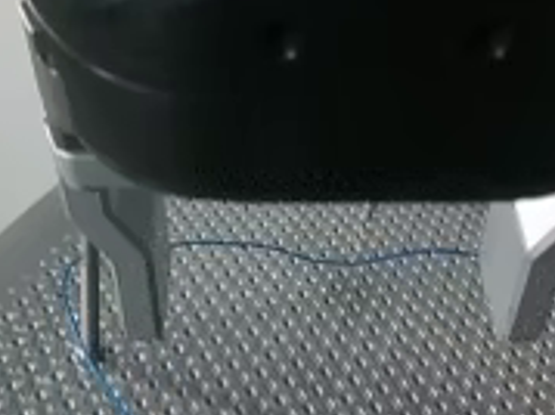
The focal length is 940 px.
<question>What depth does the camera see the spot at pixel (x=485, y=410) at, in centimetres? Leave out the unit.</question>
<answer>61.7</answer>
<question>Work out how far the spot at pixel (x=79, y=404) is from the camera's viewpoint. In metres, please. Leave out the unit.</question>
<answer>0.579</answer>
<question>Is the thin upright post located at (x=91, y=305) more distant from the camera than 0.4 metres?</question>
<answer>Yep</answer>
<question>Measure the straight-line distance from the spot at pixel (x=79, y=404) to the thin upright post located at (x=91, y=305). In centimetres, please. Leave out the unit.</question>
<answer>6.3</answer>
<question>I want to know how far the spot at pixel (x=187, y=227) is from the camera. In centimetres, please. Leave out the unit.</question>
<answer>76.9</answer>
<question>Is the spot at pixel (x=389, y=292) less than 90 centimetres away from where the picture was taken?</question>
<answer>Yep</answer>
